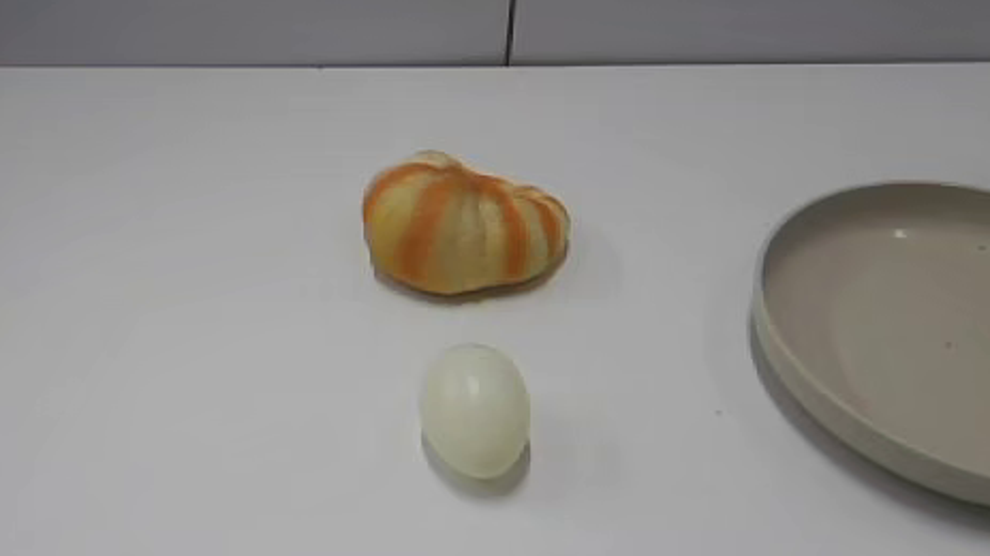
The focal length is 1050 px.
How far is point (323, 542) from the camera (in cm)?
43.0
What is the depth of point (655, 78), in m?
0.695
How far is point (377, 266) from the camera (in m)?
0.556
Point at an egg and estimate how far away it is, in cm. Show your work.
Position in the image: (475, 409)
Endpoints: (474, 345), (474, 492)
Size in pixels = 492 - 345 = 147 px
Physical size: about 6.4 cm
Distance from the camera = focal length * physical size / size in pixels = 1050 * 6.4 / 147 = 45.7 cm
